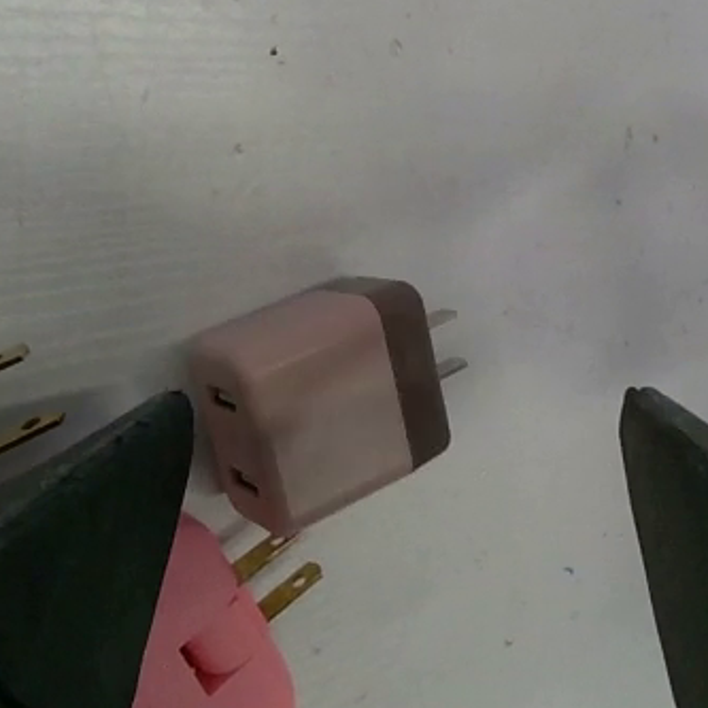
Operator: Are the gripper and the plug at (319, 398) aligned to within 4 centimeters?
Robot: Yes.
